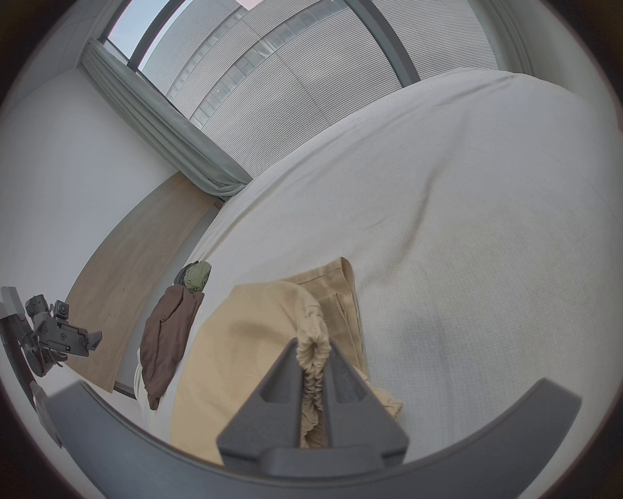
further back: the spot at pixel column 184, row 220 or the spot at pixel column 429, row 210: The spot at pixel column 184, row 220.
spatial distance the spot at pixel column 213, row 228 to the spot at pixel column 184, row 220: 0.32 meters.
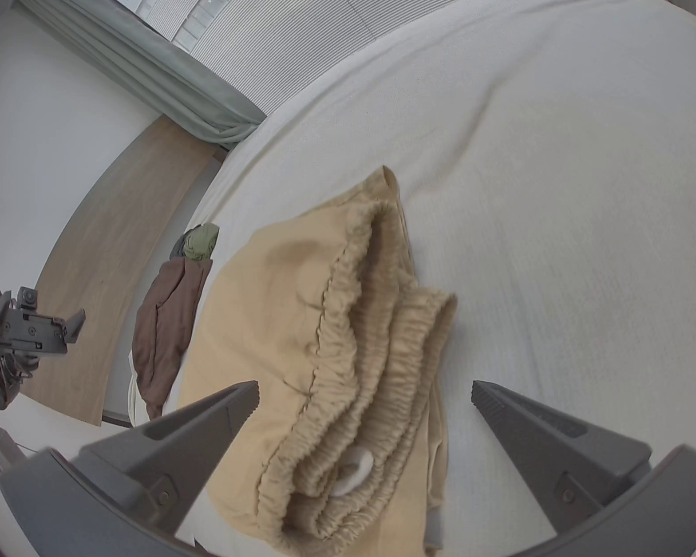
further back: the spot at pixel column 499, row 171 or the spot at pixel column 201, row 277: The spot at pixel column 201, row 277.
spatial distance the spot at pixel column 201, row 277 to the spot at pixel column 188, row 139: 1.13 meters.
